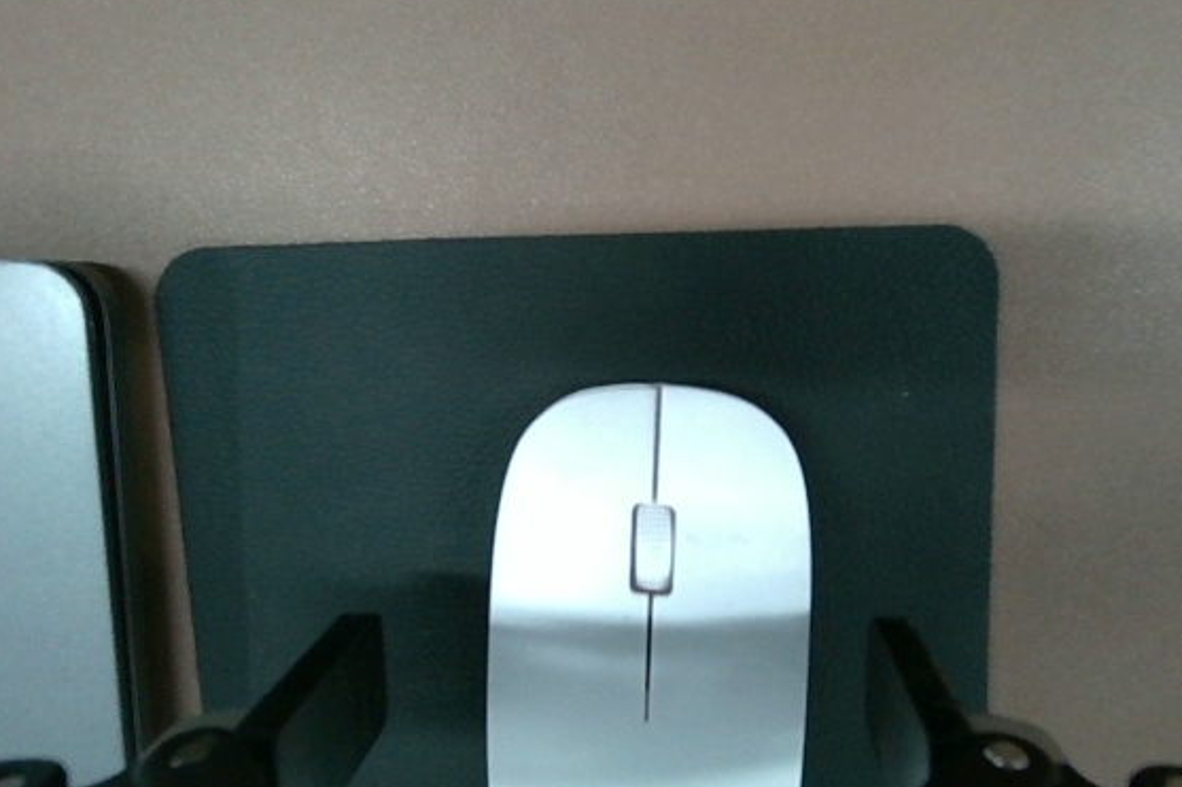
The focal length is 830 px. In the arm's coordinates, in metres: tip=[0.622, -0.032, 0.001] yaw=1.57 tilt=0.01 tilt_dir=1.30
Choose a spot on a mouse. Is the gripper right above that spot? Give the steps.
Mouse: at (650, 607)
Spot straight below the gripper: (625, 663)
Gap right in the picture ~ 0.006 m
Gap up in the picture ~ 0.017 m
Picture right, in the arm's axes = (cos(yaw), sin(yaw)) = (cos(1.57), sin(1.57)) = (0.001, 1.000)
Picture up, in the arm's axes = (-sin(yaw), cos(yaw)) = (-1.000, 0.001)
Move = gap right * picture right + gap up * picture up = 0.006 * (0.001, 1.000) + 0.017 * (-1.000, 0.001) = (-0.017, 0.006) m
New position = tip + move = (0.622, -0.032) + (-0.017, 0.006) = (0.605, -0.026) m
Length of the move = sqrt((-0.017)**2 + 0.006**2) = 0.018 m
Lined up (within 0.02 m)? 0.018 < 0.02, so yes
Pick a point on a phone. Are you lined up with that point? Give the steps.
Phone: at (64, 694)
Spot straight below the gripper: (625, 663)
Gap right in the picture ~ -0.106 m
Gap up in the picture ~ 0.000 m
Picture right, in the arm's axes = (cos(yaw), sin(yaw)) = (cos(1.57), sin(1.57)) = (0.001, 1.000)
Picture up, in the arm's axes = (-sin(yaw), cos(yaw)) = (-1.000, 0.001)
Move = gap right * picture right + gap up * picture up = -0.106 * (0.001, 1.000) + 0.000 * (-1.000, 0.001) = (0.000, -0.106) m
New position = tip + move = (0.622, -0.032) + (0.000, -0.106) = (0.622, -0.138) m
Length of the move = sqrt(0.000**2 + (-0.106)**2) = 0.106 m
Lined up (within 0.02 m)? 0.106 >= 0.02, so no
